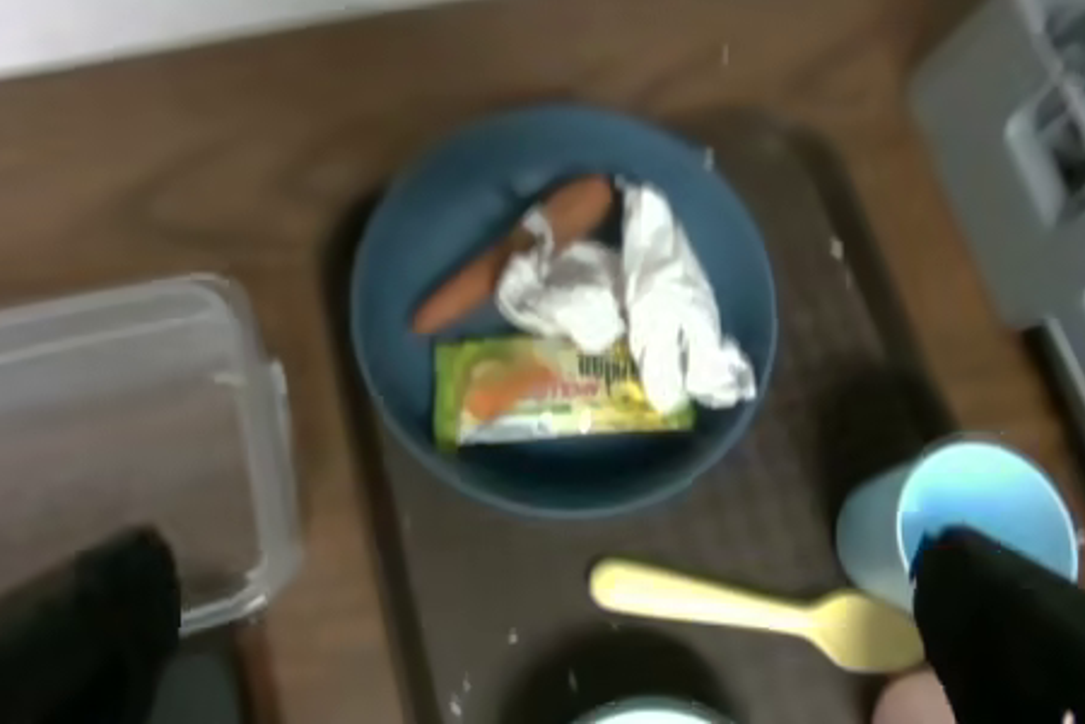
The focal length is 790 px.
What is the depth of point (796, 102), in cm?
47.7
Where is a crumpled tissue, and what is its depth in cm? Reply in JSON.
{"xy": [637, 302], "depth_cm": 36.6}
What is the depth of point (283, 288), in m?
0.417
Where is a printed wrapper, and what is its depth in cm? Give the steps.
Position in the image: (558, 387)
Edge pixels: (557, 340), (564, 434)
Size in the image = √((564 − 557)² + (434 − 340)²) = 94 px
Physical size ≈ 4.7 cm
Distance from the camera = focal length × physical size ÷ size in the image = 790 × 4.7 ÷ 94 = 39.5 cm
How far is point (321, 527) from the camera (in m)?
0.380
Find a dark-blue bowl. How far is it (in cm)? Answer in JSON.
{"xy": [562, 469], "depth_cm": 38.8}
